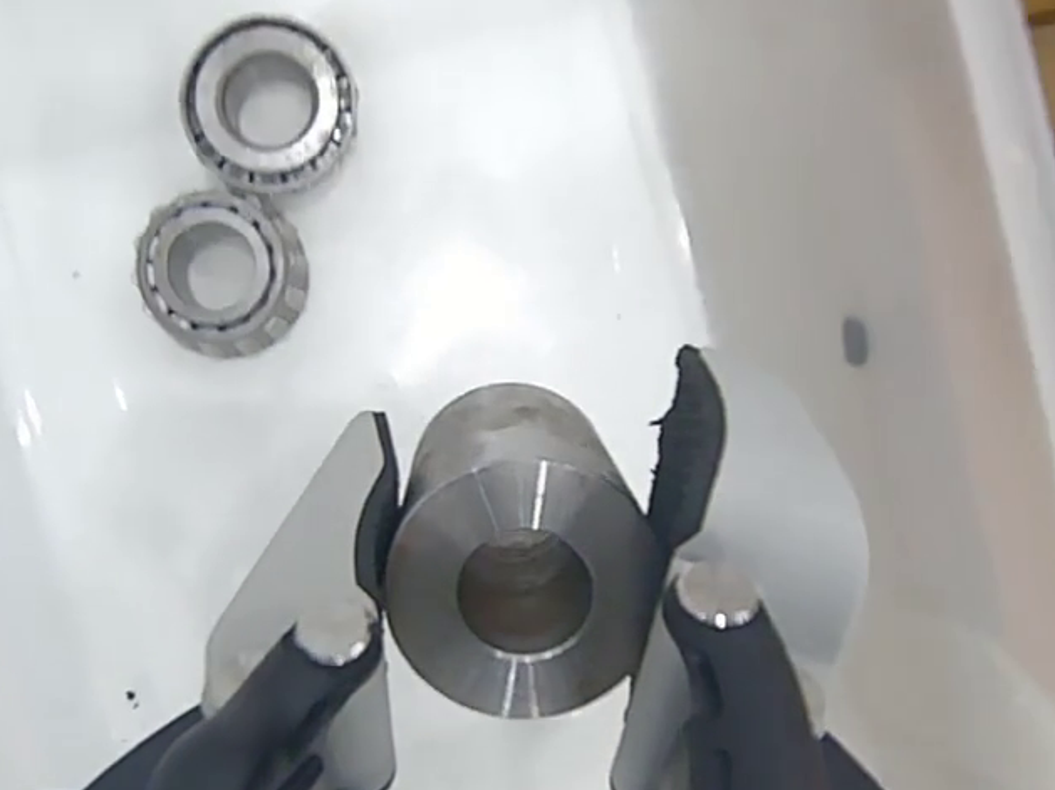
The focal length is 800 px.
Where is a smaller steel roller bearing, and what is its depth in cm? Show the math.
Position in the image: (269, 61)
Endpoints: (269, 17), (269, 193)
Apparent span = 193 - 17 = 176 px
Actual span ≈ 3.8 cm
Depth = focal length × actual span / apparent span = 800 × 3.8 / 176 = 17.3 cm
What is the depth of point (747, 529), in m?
0.09
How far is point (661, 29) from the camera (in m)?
0.19
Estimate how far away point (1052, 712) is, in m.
0.12
